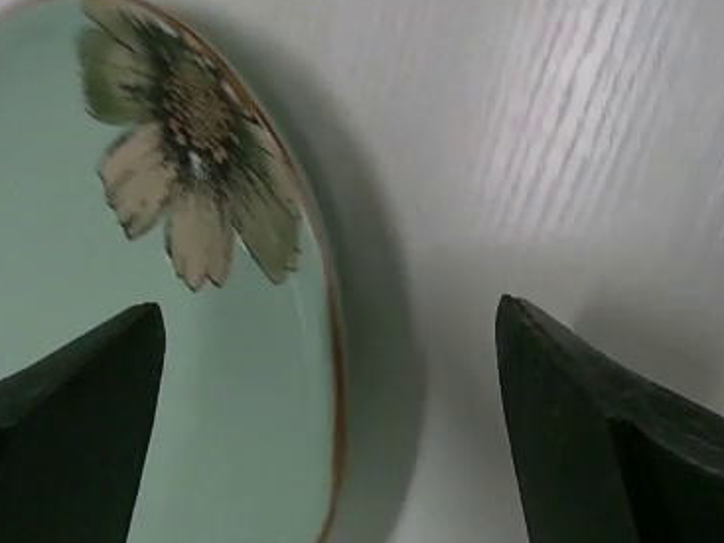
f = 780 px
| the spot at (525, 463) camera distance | 13.0 centimetres |
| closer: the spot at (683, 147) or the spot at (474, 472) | the spot at (683, 147) |
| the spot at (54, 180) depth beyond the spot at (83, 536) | 13.8 centimetres |
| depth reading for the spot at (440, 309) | 18.4 centimetres |
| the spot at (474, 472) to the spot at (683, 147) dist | 8.7 centimetres |
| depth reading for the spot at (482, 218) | 17.4 centimetres |
